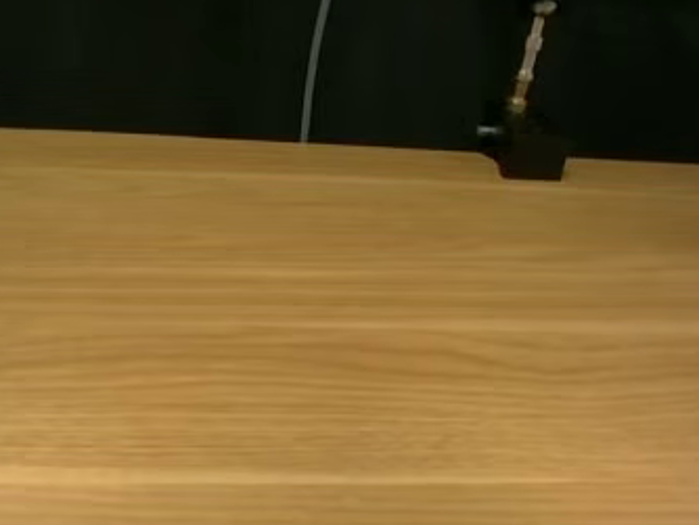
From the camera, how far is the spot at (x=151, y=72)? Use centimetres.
67.5 cm, roughly.
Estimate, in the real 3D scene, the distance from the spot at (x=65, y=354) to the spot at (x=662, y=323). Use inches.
I'd say 12.3 in.
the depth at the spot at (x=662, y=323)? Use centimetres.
Estimated at 46.5 cm.
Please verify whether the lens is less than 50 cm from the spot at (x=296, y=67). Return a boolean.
false
